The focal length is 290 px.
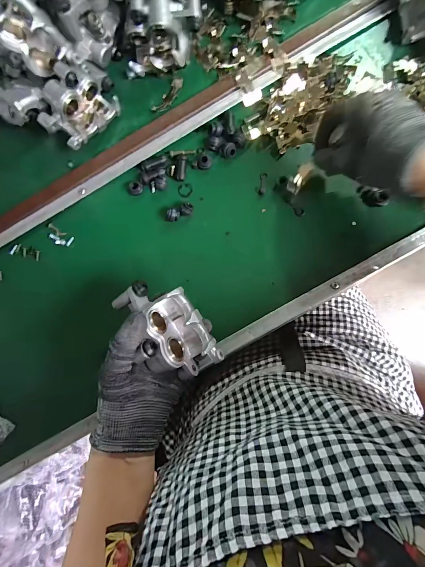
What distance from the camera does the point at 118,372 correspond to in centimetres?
24.8

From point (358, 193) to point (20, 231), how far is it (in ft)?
1.440

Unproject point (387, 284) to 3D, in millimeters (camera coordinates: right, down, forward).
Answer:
(613, 4, 1007)

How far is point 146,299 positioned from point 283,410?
0.568 feet

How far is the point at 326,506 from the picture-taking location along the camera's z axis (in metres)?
0.168

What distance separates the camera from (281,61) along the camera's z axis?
0.365 metres

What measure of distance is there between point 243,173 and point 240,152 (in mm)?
27

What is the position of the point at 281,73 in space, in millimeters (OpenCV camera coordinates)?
(88, -267, 366)

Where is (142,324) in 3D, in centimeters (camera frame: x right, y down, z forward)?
(-6.3, 3.7, 26.0)

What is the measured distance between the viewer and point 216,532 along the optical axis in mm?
173

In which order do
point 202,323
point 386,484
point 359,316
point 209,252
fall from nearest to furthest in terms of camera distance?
1. point 386,484
2. point 202,323
3. point 209,252
4. point 359,316

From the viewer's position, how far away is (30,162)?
1.329 feet

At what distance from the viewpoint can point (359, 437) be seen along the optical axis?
195mm

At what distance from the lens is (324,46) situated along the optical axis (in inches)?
14.49

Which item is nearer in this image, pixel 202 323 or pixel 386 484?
pixel 386 484

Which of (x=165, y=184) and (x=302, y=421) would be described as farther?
(x=165, y=184)

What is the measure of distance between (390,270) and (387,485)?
99.2 cm

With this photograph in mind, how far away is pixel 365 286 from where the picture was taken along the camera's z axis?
1.040m

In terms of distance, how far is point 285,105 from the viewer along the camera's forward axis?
1.187 ft

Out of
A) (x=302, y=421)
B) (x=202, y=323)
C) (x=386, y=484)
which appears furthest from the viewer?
(x=202, y=323)

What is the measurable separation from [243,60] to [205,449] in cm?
44.8

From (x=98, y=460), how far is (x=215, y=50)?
483 mm

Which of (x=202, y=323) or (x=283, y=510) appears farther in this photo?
(x=202, y=323)
